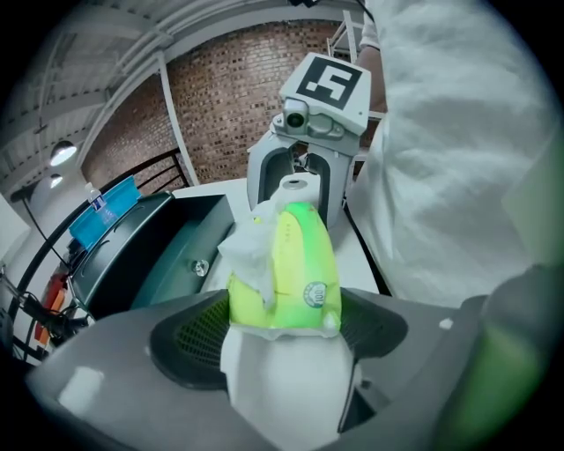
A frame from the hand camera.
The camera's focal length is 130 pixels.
Estimate how far from the lens the pack seen at [294, 264] is. Answer: 7.9 cm
Estimate how far from the lens the point at [231, 290] is. Answer: 8.0 cm
Estimate how far from the lens the point at [300, 215] is. Answer: 10.2 cm
Estimate how far from the lens the point at [219, 235] is. Answer: 19.9 cm
Estimate how far from the lens the point at [309, 249] is. Answer: 8.6 cm
